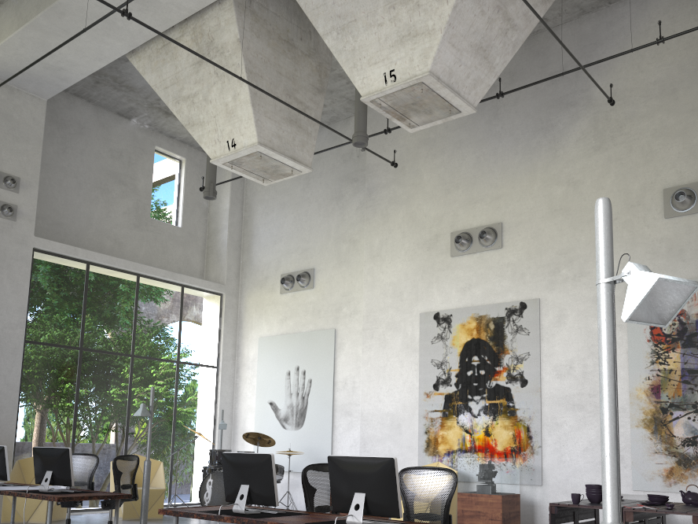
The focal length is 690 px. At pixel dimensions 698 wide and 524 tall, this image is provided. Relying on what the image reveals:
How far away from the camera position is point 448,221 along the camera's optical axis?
504 inches

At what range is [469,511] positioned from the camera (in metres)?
9.83

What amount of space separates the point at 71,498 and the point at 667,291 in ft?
39.8

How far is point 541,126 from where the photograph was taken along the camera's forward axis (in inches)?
473

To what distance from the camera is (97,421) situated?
29.6 m

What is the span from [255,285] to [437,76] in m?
8.69

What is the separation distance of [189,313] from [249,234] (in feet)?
93.8

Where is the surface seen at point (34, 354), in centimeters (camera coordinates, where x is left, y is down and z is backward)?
(1214, 359, -2682)

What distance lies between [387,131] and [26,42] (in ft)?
20.0

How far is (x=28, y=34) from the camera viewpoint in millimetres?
11791

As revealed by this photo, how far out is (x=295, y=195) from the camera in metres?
16.3

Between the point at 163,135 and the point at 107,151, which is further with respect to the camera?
the point at 163,135

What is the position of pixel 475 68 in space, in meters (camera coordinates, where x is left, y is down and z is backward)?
(-1.65, -2.49, -9.35)

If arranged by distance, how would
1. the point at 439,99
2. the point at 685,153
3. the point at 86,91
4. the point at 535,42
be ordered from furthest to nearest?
the point at 86,91, the point at 535,42, the point at 685,153, the point at 439,99

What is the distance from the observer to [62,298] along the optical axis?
3131cm

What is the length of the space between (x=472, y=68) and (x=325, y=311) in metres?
6.93

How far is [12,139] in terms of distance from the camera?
13.2 metres

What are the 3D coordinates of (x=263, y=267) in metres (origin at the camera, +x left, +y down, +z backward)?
(2.01, 0.14, -16.47)

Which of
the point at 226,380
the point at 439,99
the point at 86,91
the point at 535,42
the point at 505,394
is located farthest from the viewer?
the point at 226,380

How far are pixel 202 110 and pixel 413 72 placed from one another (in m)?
3.89

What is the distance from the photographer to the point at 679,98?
417 inches

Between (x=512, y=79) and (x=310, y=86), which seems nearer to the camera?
(x=310, y=86)

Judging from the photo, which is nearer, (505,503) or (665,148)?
(505,503)
